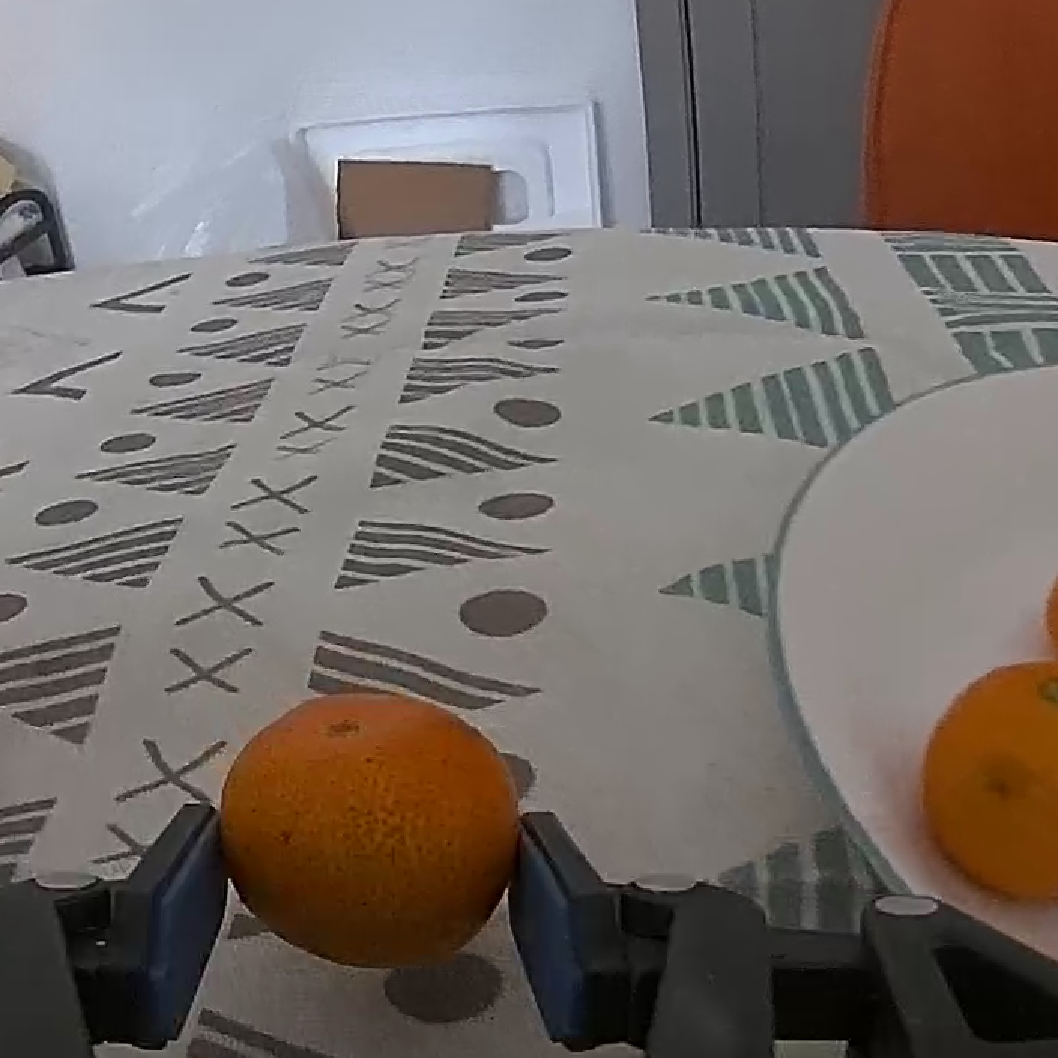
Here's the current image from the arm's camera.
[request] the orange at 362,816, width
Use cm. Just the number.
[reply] 3.5
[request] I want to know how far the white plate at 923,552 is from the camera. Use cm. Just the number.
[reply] 20.1
